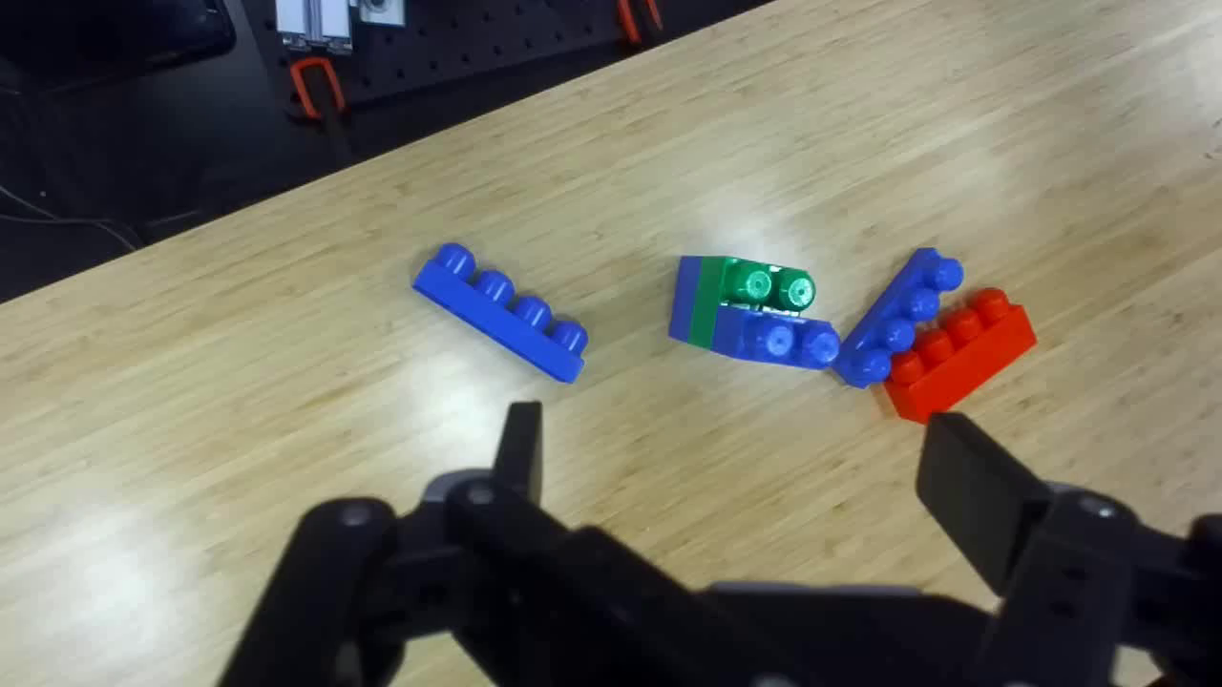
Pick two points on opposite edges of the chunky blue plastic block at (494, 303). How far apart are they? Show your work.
Actual size ≈ 12.4 cm
Edge pixels: (428, 261), (583, 360)
Size in pixels = √((583 − 428)² + (360 − 261)²) = 184 px
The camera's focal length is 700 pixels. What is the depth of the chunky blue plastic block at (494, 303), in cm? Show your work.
Depth = focal length × actual size / size in pixels = 700 × 12.4 / 184 = 47.2 cm
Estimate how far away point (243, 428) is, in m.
0.468
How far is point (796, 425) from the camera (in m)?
0.577
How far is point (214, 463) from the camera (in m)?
0.465
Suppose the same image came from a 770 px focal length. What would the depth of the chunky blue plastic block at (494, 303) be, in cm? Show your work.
Depth = focal length × actual size / size in pixels = 770 × 12.4 / 184 = 51.9 cm
